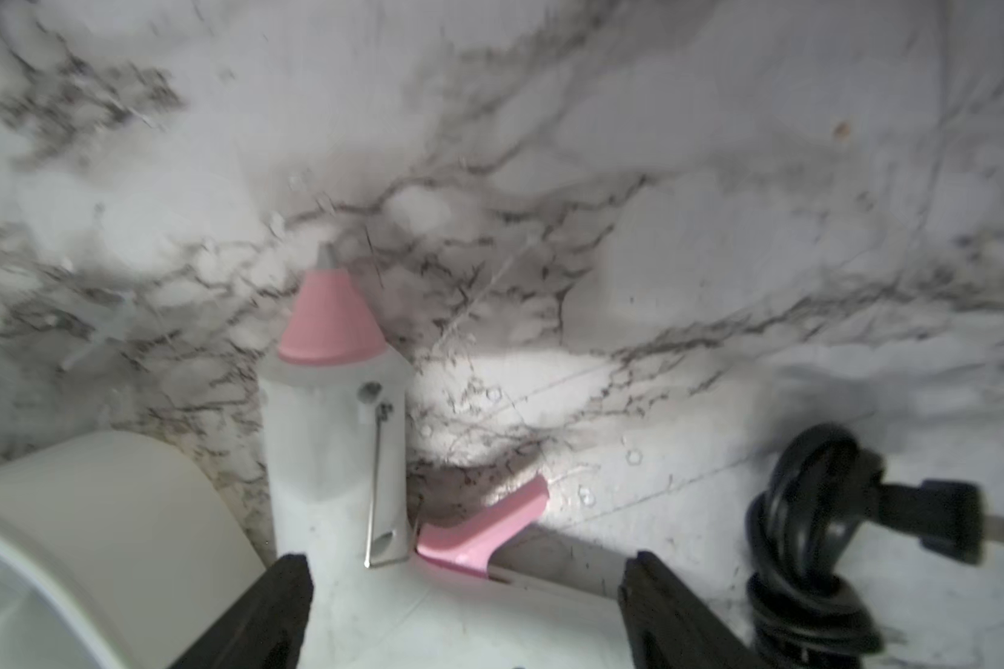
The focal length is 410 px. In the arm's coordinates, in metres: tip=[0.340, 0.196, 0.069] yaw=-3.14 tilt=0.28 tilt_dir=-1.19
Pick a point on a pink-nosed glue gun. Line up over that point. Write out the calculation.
Pink-nosed glue gun: at (418, 614)
Spot straight below the gripper: (486, 463)
Error right in the picture ≈ -0.019 m
Error up in the picture ≈ -0.036 m
Picture right, in the arm's axes = (cos(yaw), sin(yaw)) = (cos(-3.14), sin(-3.14)) = (-1.000, -0.002)
Picture up, in the arm's axes = (-sin(yaw), cos(yaw)) = (0.002, -1.000)
Move = error right * picture right + error up * picture up = -0.019 * (-1.000, -0.002) + (-0.036) * (0.002, -1.000) = (0.019, 0.036) m
Target = tip + move = (0.340, 0.196) + (0.019, 0.036) = (0.359, 0.232) m
Length of the move = sqrt(0.019^2 + 0.036^2) = 0.041 m
Lined up already (within 0.02 m)? 0.041 >= 0.02, so no
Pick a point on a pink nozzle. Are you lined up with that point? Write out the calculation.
Pink nozzle: at (333, 334)
Spot straight below the gripper: (486, 463)
Error right in the picture ≈ -0.043 m
Error up in the picture ≈ 0.049 m
Picture right, in the arm's axes = (cos(yaw), sin(yaw)) = (cos(-3.14), sin(-3.14)) = (-1.000, -0.002)
Picture up, in the arm's axes = (-sin(yaw), cos(yaw)) = (0.002, -1.000)
Move = error right * picture right + error up * picture up = -0.043 * (-1.000, -0.002) + 0.049 * (0.002, -1.000) = (0.043, -0.049) m
Target = tip + move = (0.340, 0.196) + (0.043, -0.049) = (0.383, 0.147) m
Length of the move = sqrt(0.043^2 + (-0.049)^2) = 0.065 m
Lined up (within 0.02 m)? 0.065 >= 0.02, so no
